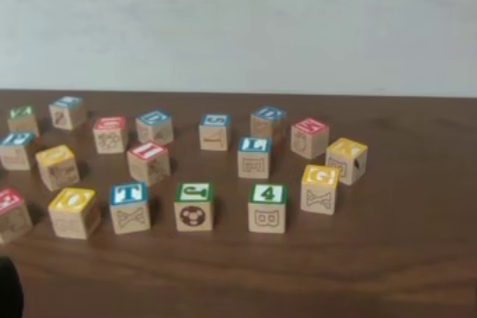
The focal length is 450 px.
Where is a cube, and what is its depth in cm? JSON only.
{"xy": [346, 152], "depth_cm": 43.1}
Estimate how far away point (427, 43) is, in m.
0.582
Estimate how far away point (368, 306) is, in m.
0.310
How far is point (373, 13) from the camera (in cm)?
57.2
